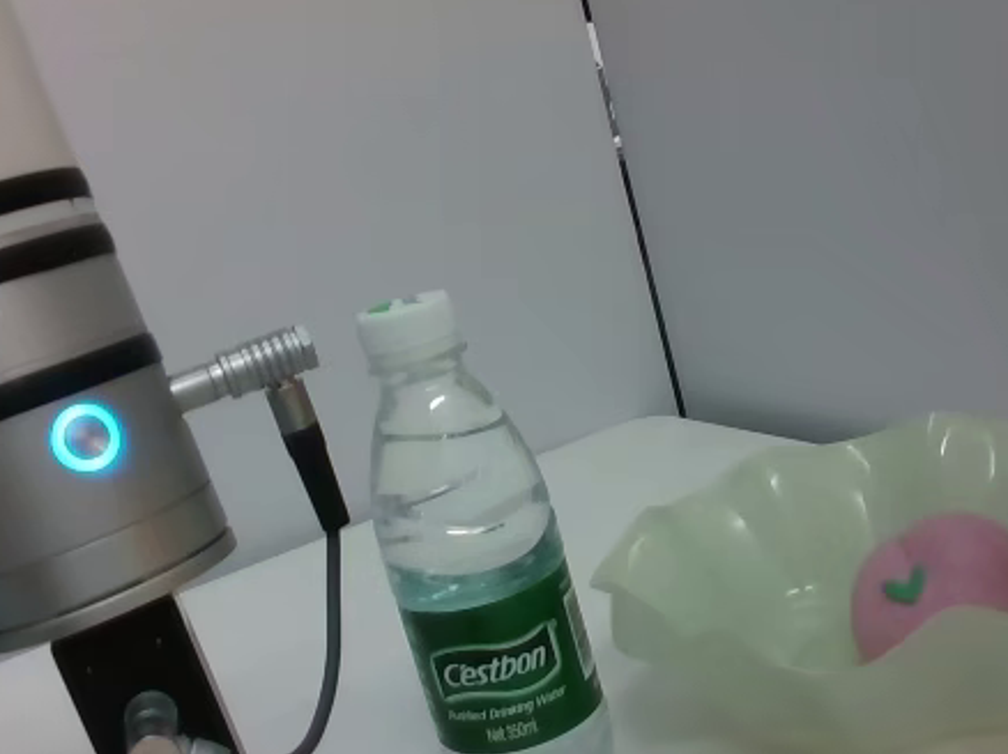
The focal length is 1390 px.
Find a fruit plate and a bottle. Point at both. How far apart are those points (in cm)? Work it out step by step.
Fruit plate: at (730, 580), depth ≈ 55.8 cm
Bottle: at (463, 516), depth ≈ 44.3 cm
Offset in the image plane ≈ 10.5 cm
Depth offset = 55.8 − 44.3 = 11.5 cm
Distance = √(offset in the image plane² + depth offset²) = √(10.5² + 11.5²) = 15.6 cm
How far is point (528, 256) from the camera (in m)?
0.90
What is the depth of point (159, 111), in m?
0.79
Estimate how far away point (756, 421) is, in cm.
88.1
